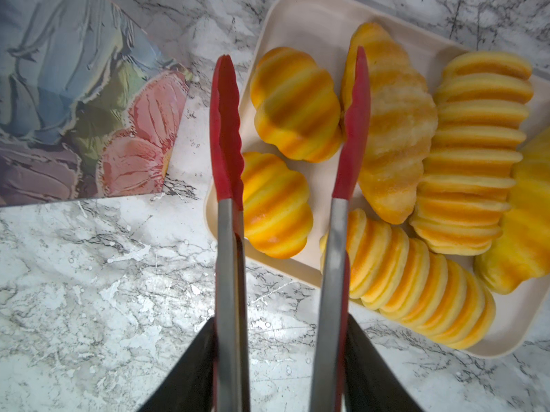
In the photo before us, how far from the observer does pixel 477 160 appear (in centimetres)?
16.2

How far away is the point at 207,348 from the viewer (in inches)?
3.11

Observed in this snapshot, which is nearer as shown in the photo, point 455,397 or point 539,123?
point 539,123

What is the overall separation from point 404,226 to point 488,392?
181 millimetres

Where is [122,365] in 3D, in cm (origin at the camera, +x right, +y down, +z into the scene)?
(-16.1, 15.7, 25.0)

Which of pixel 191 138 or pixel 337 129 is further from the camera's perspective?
pixel 191 138

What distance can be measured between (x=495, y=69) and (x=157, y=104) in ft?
0.811

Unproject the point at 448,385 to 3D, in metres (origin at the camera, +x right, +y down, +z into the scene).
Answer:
(0.172, 0.166, 0.230)

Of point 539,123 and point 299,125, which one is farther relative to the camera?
point 539,123

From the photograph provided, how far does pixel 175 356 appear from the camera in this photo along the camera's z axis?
0.804 feet

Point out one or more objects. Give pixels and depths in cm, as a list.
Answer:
- small round roll (295, 107): 15.9 cm
- beige tray (314, 21): 19.6 cm

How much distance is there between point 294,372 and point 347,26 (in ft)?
1.011

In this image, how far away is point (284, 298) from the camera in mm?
231

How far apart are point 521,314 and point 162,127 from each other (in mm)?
357

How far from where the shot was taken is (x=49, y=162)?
4.57 inches

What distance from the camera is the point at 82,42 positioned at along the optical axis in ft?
0.369

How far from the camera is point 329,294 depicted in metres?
0.091

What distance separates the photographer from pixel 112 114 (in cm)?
14.5
